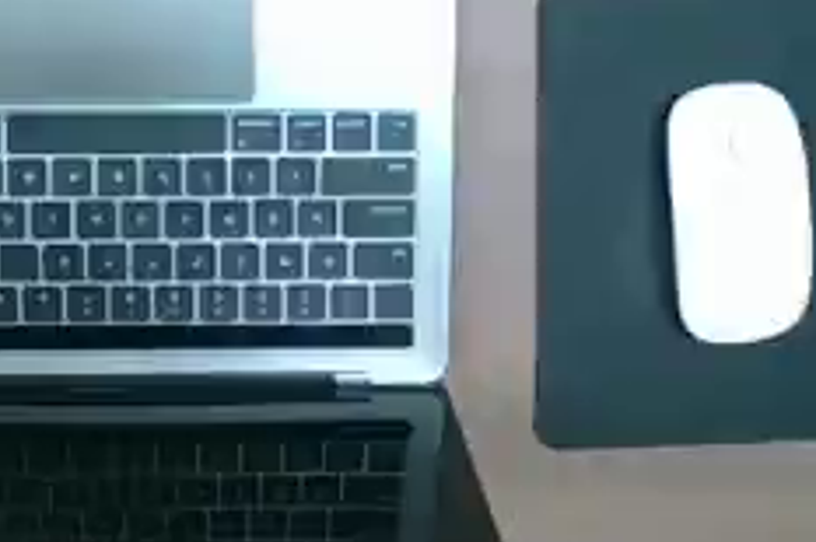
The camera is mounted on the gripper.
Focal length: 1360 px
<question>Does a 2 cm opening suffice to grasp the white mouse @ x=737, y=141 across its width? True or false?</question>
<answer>false</answer>
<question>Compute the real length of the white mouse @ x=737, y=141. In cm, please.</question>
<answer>11.1 cm</answer>
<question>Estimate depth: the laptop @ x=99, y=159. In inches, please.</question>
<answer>22.8 in</answer>
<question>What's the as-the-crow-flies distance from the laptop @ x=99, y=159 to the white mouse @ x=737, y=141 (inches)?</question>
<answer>10.6 in</answer>
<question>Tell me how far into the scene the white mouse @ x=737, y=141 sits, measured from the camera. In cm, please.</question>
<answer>56.7 cm</answer>
